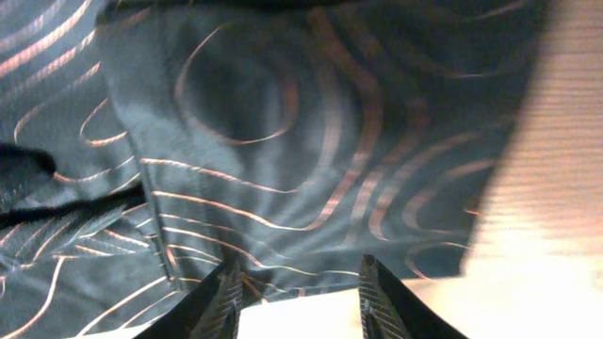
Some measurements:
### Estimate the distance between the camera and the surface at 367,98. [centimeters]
12.0 centimetres

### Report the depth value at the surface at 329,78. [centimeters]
11.4 centimetres

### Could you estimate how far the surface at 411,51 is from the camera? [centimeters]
12.1 centimetres

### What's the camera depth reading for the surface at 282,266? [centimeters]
16.6 centimetres

